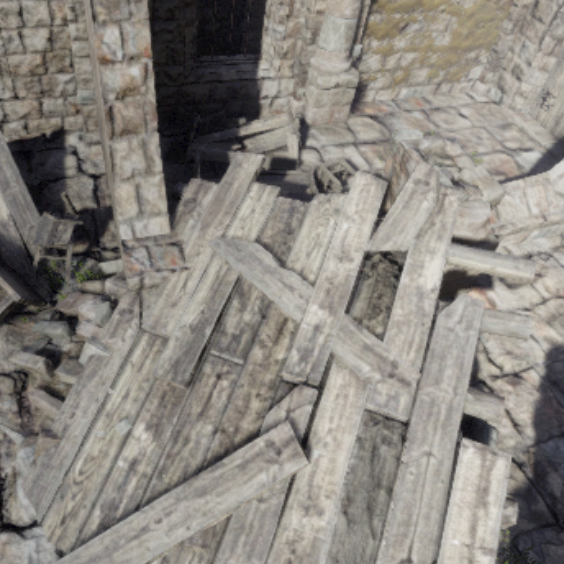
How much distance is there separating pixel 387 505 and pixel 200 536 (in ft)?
6.29

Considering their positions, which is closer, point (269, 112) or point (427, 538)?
point (427, 538)

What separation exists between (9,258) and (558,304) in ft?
29.7

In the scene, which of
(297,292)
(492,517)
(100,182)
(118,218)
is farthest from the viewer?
(100,182)

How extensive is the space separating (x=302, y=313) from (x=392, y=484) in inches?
81.6

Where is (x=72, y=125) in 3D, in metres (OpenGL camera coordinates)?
(-4.30, 3.24, -10.21)

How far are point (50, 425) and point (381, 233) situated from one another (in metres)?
4.88

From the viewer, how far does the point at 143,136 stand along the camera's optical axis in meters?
7.13

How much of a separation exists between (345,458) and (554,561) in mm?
2926

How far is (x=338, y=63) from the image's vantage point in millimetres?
10634

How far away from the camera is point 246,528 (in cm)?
571

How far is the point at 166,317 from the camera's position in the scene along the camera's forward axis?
6.94m

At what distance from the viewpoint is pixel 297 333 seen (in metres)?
6.50

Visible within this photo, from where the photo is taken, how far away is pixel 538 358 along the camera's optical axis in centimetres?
850

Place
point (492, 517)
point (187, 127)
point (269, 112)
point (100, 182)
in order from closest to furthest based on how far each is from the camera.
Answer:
1. point (492, 517)
2. point (100, 182)
3. point (187, 127)
4. point (269, 112)

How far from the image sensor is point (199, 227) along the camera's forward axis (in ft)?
25.0

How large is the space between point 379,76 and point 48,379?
9.66 metres

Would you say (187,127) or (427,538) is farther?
(187,127)

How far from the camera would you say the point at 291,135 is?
1052cm

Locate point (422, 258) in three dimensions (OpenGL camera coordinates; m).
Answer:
(1.77, 0.35, -6.81)

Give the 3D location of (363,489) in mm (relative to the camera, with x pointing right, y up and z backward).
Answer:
(811, -2067, -5790)

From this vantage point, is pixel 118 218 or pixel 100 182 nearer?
pixel 118 218

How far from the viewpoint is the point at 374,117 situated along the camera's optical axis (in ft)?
39.9
